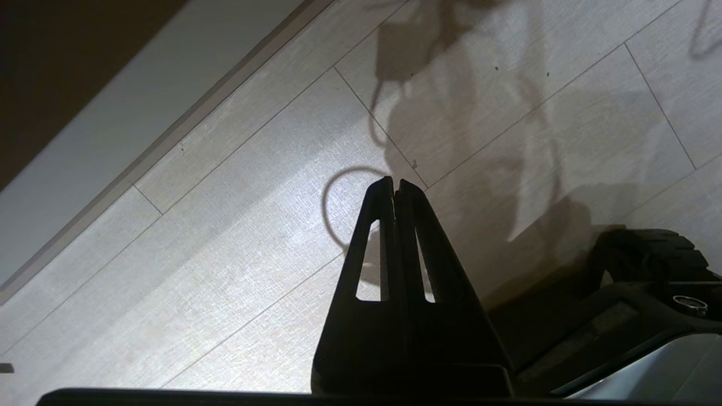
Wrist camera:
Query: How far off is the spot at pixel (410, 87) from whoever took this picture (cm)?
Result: 45.3
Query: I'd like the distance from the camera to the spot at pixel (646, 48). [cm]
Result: 43.5
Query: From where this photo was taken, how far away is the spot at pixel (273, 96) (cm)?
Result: 45.8
